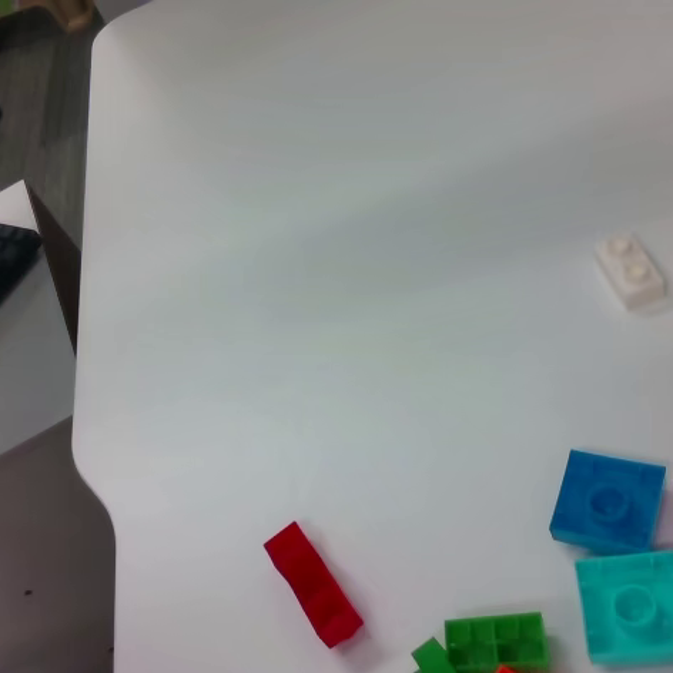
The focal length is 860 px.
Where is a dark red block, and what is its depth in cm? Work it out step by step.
Pixel: (311, 582)
Edge pixels: (297, 597), (331, 574)
Apparent span = √((331 − 297)² + (597 − 574)²) = 41 px
Actual span ≈ 1.5 cm
Depth = focal length × actual span / apparent span = 860 × 1.5 / 41 = 31.5 cm
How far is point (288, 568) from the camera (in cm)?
32.1
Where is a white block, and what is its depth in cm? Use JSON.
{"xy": [632, 271], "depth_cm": 34.6}
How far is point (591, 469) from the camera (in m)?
0.301
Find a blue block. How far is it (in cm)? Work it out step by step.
Pixel: (608, 499)
Edge pixels: (599, 555), (616, 458)
Apparent span = √((616 − 599)² + (555 − 458)²) = 98 px
Actual span ≈ 3.4 cm
Depth = focal length × actual span / apparent span = 860 × 3.4 / 98 = 29.8 cm
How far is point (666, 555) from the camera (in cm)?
27.4
